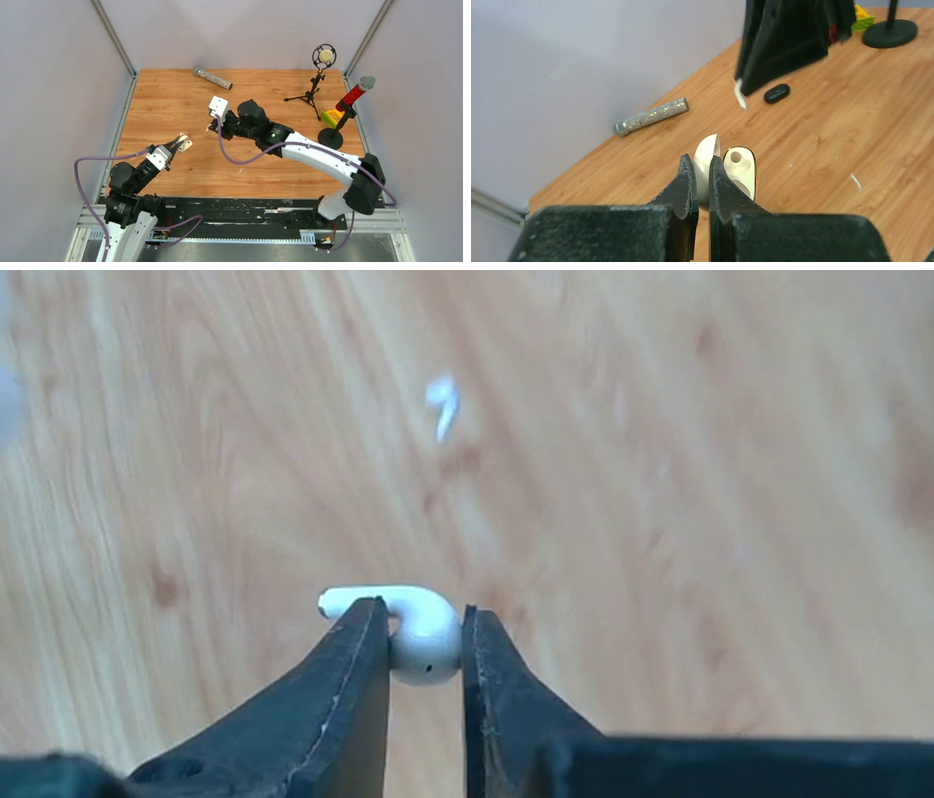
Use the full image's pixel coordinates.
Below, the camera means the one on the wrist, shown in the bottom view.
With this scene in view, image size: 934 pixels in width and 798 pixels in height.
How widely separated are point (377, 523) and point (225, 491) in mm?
80

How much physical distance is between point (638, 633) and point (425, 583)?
11.6 centimetres

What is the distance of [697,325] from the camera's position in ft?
1.633

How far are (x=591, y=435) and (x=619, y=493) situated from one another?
39mm

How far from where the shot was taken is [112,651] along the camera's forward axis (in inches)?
14.54

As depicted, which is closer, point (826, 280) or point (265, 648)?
point (265, 648)

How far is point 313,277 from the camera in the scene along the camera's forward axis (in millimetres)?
461

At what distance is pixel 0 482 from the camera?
0.387 m

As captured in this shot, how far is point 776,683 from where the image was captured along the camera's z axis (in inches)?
16.66

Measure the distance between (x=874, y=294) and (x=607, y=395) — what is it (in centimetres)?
21.9

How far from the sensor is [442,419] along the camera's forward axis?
0.442 m

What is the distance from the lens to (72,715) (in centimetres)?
35.6

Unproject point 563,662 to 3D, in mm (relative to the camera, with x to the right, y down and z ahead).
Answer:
(49, 66, 406)

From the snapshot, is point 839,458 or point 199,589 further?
point 839,458

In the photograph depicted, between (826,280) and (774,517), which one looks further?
(826,280)

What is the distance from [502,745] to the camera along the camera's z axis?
81 millimetres

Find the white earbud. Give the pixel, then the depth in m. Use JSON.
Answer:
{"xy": [425, 635], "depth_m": 0.141}

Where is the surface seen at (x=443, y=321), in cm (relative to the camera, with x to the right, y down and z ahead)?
(-1.4, -12.6, 46.6)
